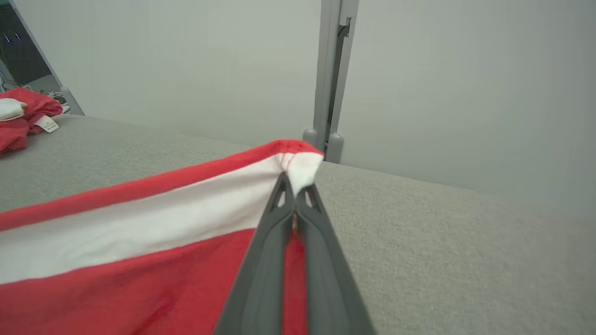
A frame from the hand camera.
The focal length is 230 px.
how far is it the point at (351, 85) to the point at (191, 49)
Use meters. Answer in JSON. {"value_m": 0.410}
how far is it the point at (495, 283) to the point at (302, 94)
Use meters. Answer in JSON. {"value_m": 0.478}
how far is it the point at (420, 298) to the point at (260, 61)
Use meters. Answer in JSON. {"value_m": 0.529}
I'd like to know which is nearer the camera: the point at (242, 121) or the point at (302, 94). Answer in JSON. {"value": "point at (302, 94)"}
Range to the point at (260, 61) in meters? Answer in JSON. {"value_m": 0.529}
